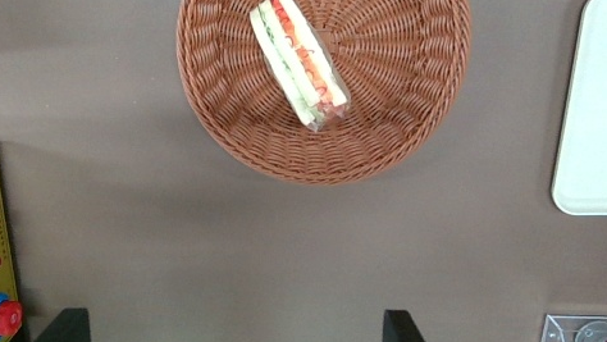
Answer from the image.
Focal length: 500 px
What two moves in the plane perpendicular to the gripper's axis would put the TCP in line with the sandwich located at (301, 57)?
3.6 cm right; 9.5 cm up
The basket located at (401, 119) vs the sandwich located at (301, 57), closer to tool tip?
the sandwich
